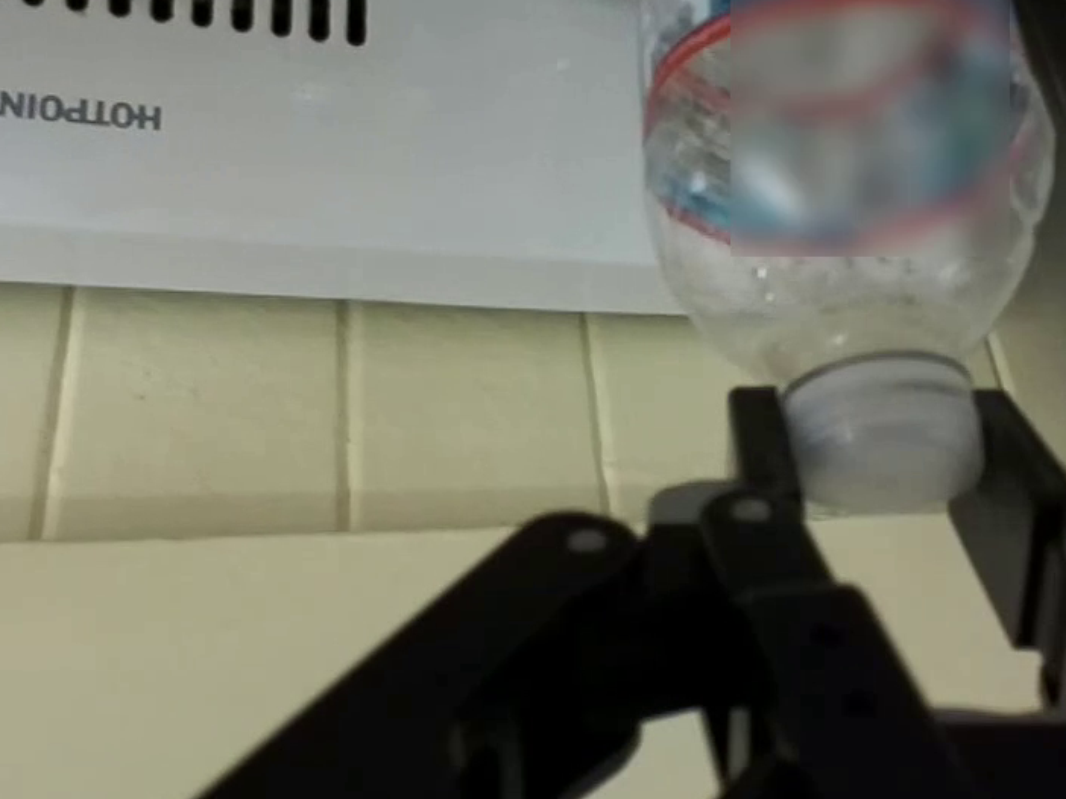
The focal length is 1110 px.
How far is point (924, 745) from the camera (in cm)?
8.2
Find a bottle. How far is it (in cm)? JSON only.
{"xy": [846, 126], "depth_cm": 16.5}
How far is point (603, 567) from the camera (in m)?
0.115
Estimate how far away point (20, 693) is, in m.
0.283
